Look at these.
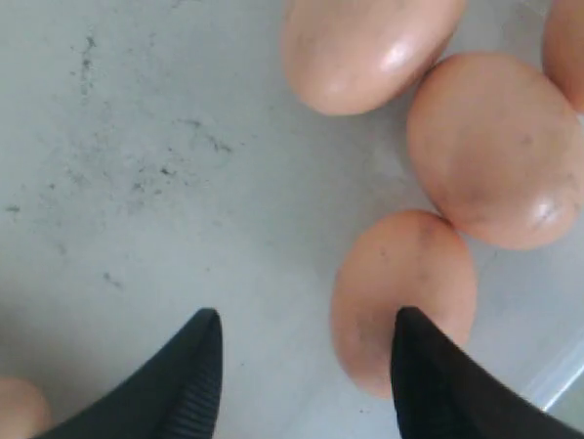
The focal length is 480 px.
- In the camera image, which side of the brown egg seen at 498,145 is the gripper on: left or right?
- left
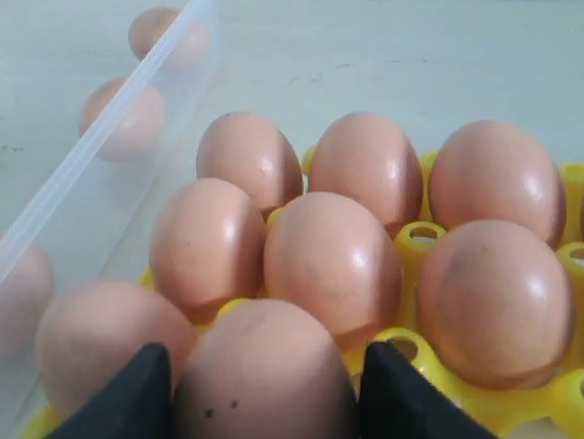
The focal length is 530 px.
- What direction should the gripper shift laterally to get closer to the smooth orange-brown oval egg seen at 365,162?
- right
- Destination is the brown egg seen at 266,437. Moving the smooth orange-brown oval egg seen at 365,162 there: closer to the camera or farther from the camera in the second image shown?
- closer
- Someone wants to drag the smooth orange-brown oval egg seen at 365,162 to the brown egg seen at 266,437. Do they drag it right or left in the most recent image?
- left
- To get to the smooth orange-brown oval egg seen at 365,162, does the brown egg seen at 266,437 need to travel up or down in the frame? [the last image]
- up
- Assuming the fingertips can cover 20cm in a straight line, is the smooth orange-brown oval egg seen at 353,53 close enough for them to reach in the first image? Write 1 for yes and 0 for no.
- 1
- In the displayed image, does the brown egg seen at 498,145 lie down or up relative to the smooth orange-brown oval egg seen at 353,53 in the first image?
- down
